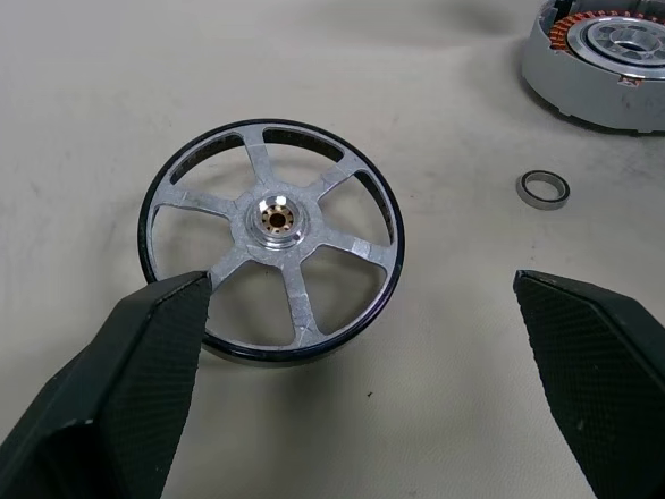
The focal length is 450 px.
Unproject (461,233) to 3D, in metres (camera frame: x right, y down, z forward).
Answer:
(0.048, -0.006, 0.169)

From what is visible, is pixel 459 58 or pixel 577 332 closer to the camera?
pixel 577 332

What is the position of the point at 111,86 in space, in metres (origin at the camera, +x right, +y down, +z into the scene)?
(-0.116, -0.086, 0.230)

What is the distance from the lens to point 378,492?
0.380 feet

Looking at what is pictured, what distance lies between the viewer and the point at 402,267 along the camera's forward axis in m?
0.146

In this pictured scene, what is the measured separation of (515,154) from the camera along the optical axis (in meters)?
0.197

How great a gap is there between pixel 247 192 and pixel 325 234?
28 millimetres

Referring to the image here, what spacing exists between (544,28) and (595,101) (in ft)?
0.179

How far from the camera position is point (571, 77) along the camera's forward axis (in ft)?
0.649

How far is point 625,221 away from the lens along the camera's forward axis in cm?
17.2

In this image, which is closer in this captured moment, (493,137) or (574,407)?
(574,407)

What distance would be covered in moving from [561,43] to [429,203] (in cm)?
11.7

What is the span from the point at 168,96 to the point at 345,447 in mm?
188

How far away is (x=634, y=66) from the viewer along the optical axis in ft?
0.652

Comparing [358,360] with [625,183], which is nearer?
[358,360]

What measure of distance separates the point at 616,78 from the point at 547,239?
0.264ft

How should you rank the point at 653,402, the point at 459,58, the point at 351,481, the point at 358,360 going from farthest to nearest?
the point at 459,58, the point at 358,360, the point at 351,481, the point at 653,402

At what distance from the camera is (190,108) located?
21.8 cm

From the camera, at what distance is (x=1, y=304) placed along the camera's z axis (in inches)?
5.83

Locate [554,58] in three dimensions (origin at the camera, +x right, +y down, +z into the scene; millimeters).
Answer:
(101, -87, 202)

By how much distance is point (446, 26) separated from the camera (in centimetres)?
26.9

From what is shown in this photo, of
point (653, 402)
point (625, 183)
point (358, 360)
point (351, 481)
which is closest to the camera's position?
point (653, 402)

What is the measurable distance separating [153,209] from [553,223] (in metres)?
0.144
